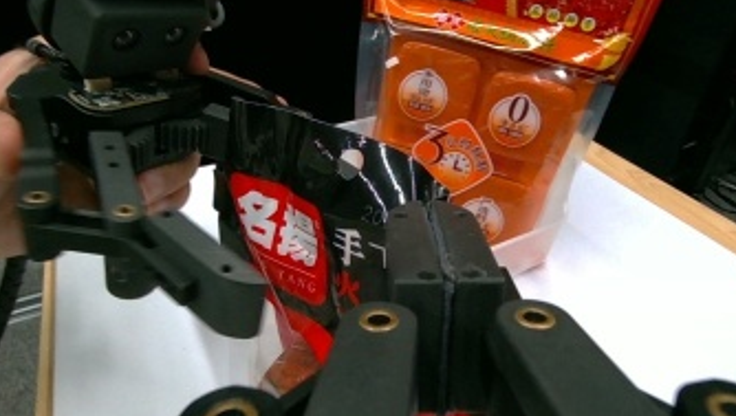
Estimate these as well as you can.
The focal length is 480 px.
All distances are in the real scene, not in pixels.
> Measure the spot at (12, 379) to the spot at (71, 49), straight line. Roughly is fine.
approx. 124 cm
> I need to know which is nearer the camera, the spot at (14, 344) or the spot at (181, 139).
the spot at (181, 139)
> Of the two, the spot at (157, 117) and the spot at (100, 406), which is closest to the camera?
the spot at (157, 117)
> Please tell me whether the spot at (12, 379) or the spot at (71, 49) is farther from the camera.
the spot at (12, 379)
> camera to the spot at (333, 177) distance pls
Roughly is fine.
approx. 13 cm
> dist the spot at (333, 177) to the spot at (181, 139)? Roughly is fine.
approx. 9 cm
